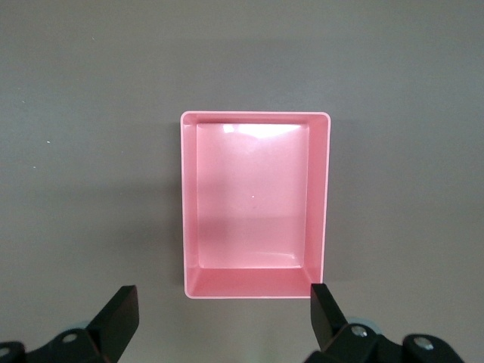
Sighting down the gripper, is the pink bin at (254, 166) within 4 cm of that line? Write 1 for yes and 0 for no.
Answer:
0
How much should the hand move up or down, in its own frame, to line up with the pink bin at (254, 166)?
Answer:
4.3 cm up
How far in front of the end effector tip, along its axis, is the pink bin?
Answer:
41.7 cm
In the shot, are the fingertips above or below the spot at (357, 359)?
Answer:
above
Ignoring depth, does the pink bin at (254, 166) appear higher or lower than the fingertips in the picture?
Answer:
higher
